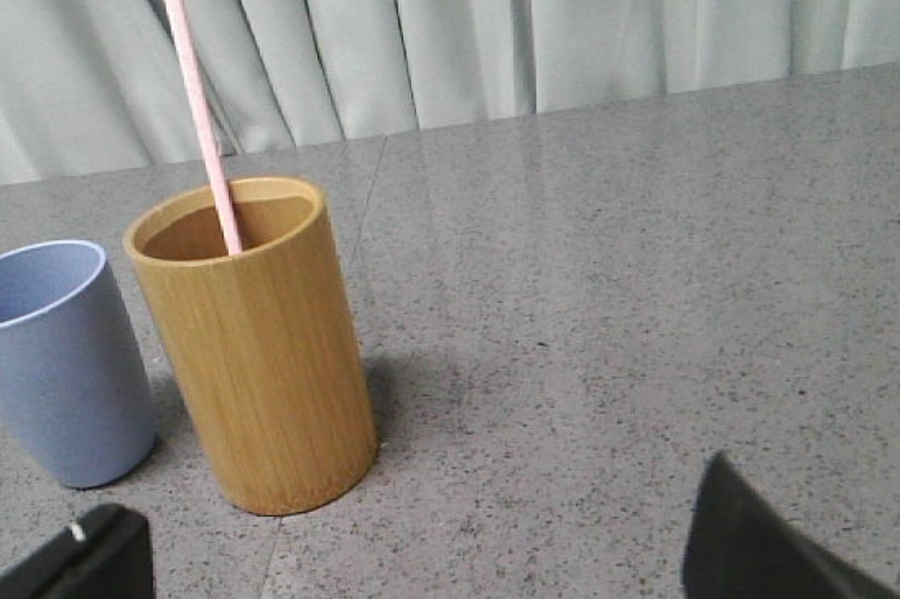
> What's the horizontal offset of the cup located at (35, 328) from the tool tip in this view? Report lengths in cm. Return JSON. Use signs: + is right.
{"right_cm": -15.5}
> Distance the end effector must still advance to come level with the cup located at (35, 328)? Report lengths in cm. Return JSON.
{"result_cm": 21.9}
